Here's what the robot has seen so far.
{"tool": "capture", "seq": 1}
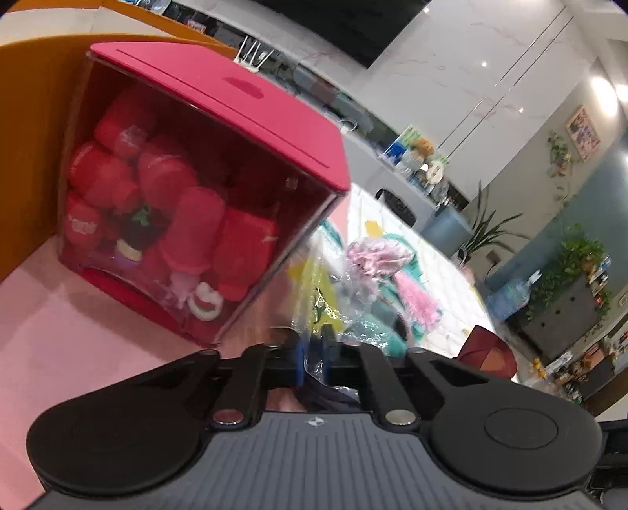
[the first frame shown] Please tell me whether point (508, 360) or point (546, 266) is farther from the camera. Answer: point (546, 266)
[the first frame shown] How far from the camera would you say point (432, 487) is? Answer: 0.04 m
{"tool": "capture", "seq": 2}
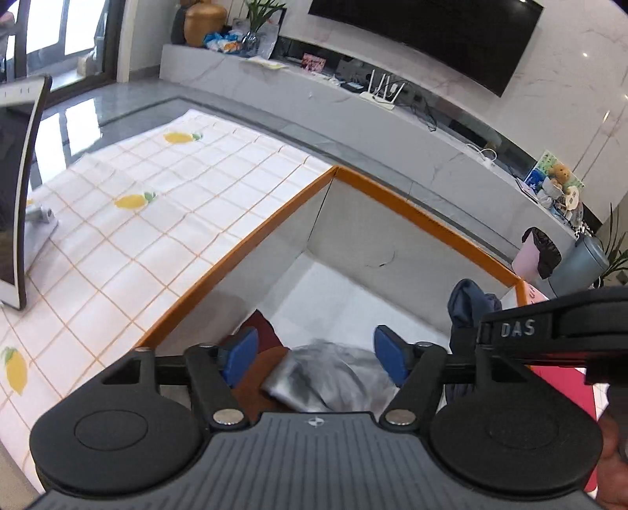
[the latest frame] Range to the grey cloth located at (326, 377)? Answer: 0.22 m
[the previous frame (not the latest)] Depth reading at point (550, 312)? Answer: 2.12 m
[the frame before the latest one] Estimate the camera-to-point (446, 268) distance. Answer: 0.61 m
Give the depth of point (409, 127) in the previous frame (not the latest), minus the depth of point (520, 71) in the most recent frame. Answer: 0.60 m
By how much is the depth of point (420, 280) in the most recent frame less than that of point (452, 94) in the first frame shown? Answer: 1.22 m
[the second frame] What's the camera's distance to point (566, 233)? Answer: 1.27 m
